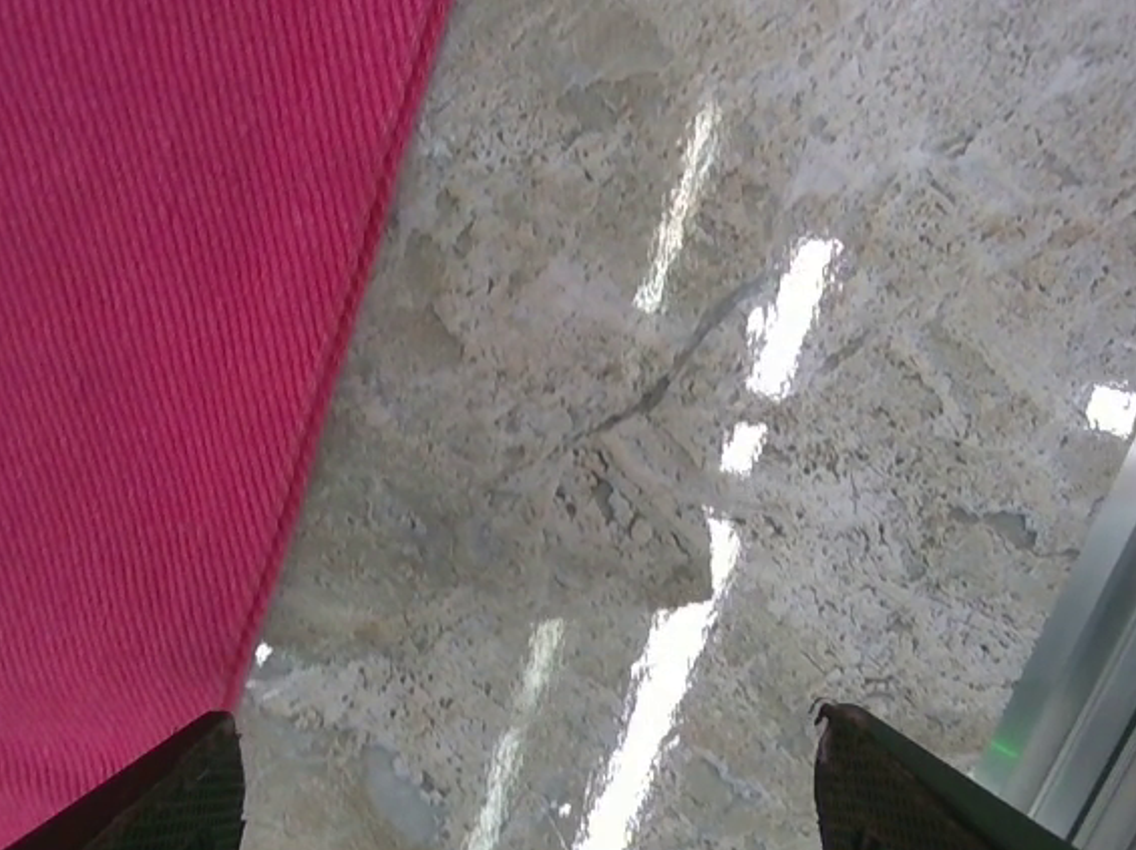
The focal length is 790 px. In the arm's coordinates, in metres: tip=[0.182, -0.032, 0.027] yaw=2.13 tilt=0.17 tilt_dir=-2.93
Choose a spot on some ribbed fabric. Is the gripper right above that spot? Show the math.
Ribbed fabric: at (131, 179)
Going straight down, the gripper lands at: (520, 650)
Offset right in the image ≈ -0.047 m
Offset up in the image ≈ 0.067 m
Image right, in the arm's axes = (cos(yaw), sin(yaw)) = (cos(2.13), sin(2.13)) = (-0.531, 0.848)
Image up, in the arm's axes = (-sin(yaw), cos(yaw)) = (-0.848, -0.531)
Move = offset right × image right + offset up × image up = -0.047 × (-0.531, 0.848) + 0.067 × (-0.848, -0.531) = (-0.032, -0.075) m
Goal = tip + move = (0.182, -0.032) + (-0.032, -0.075) = (0.150, -0.107) m
Length of the move = √((-0.032)² + (-0.075)²) = 0.082 m
Lined up (within 0.02 m)? 0.082 ≥ 0.02, so no
